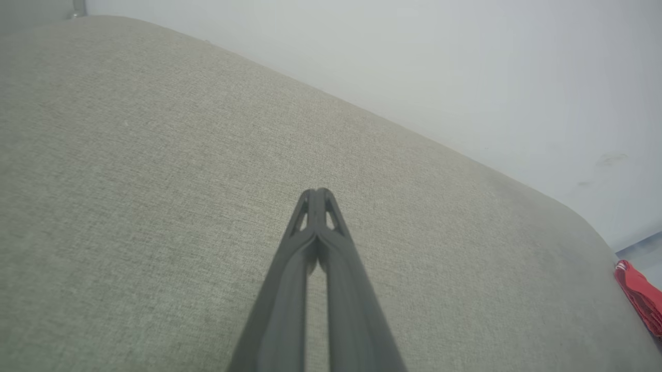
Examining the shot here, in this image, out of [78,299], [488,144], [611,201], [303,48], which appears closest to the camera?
[78,299]

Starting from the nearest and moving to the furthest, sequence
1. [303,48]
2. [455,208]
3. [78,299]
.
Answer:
[78,299] → [455,208] → [303,48]

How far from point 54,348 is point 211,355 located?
0.251ft

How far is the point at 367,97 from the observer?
626mm

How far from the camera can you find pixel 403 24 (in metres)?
0.514

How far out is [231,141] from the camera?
0.823ft

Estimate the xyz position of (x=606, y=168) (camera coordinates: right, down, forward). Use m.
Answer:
(0.810, -0.025, 0.700)

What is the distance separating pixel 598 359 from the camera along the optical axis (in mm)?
259

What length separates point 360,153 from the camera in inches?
12.90

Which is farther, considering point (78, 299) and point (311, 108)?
point (311, 108)

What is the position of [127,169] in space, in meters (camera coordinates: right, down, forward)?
(-0.154, -0.006, 0.190)

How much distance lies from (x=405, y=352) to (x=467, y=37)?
58.5cm

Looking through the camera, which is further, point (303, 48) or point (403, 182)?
point (303, 48)

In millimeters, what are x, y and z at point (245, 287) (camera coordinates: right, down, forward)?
(-56, 75, 170)

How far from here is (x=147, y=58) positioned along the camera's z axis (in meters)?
0.302

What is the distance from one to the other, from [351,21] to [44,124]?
512mm

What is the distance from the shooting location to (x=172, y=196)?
0.189 meters

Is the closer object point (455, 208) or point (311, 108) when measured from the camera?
point (455, 208)

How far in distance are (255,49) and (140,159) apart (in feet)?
1.528

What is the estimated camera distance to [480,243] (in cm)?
29.8

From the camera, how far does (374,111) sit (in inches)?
25.53

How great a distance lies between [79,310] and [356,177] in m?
0.240

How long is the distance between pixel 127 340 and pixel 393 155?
0.327 meters
